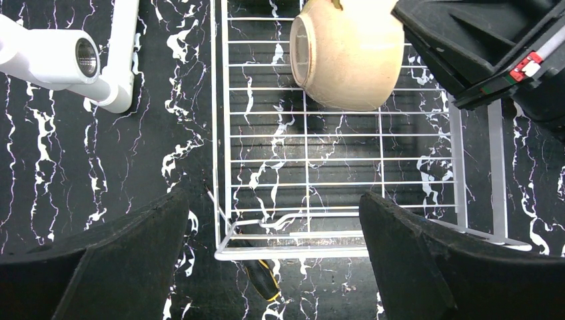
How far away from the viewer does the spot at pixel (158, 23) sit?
around 0.358 metres

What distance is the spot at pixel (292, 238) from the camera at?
around 0.354 metres

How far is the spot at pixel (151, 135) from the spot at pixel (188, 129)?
around 0.046 metres

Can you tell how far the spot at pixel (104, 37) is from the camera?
around 0.354 metres

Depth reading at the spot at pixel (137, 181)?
around 0.348 metres

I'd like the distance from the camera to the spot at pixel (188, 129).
around 0.354 metres

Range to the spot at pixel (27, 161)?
around 0.342 metres

